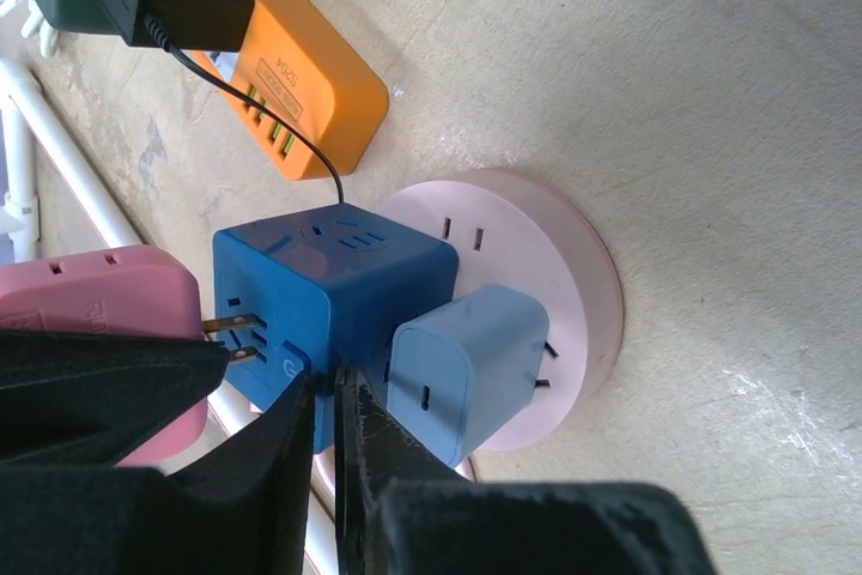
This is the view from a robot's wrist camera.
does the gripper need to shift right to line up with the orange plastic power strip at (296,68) No
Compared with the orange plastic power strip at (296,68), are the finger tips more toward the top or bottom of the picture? Bottom
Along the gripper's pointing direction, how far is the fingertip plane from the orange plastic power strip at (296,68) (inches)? 4.7
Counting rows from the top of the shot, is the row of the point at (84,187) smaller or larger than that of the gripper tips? Smaller
